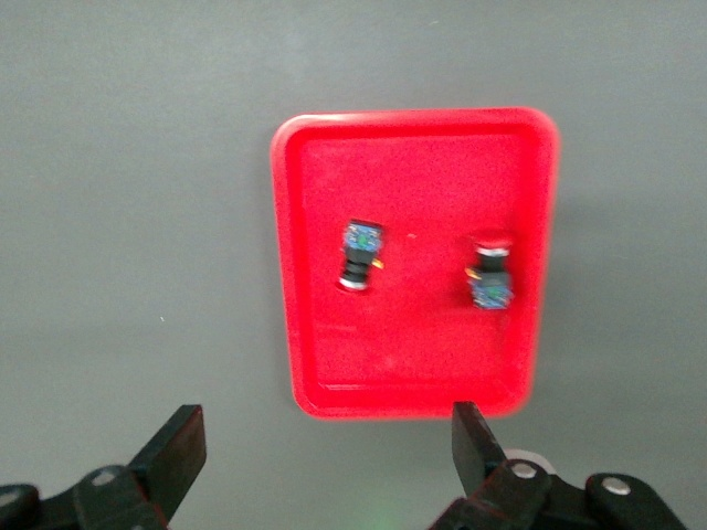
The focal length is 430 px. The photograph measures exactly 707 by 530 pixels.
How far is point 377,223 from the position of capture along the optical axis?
1.463ft

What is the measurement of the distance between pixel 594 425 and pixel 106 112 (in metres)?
0.653

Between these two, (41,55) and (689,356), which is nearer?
(41,55)

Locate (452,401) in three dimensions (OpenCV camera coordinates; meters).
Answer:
(0.113, 0.155, 0.504)

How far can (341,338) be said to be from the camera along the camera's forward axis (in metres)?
0.493

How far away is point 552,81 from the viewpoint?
1.323 ft

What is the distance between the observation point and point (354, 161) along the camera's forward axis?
0.428m

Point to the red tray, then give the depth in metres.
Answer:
[420,188], 0.436 metres

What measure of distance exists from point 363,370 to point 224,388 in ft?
0.558

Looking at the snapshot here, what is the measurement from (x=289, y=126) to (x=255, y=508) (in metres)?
0.497

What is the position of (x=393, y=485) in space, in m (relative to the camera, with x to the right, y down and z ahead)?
(0.048, 0.284, 0.560)

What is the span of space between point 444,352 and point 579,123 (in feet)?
0.914

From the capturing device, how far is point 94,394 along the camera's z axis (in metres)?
0.521

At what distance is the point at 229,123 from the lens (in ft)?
1.375

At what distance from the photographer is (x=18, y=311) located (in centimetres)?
48.7

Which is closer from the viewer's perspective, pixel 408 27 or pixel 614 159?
pixel 408 27

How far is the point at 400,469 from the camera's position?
0.552m

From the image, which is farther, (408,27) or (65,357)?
(65,357)
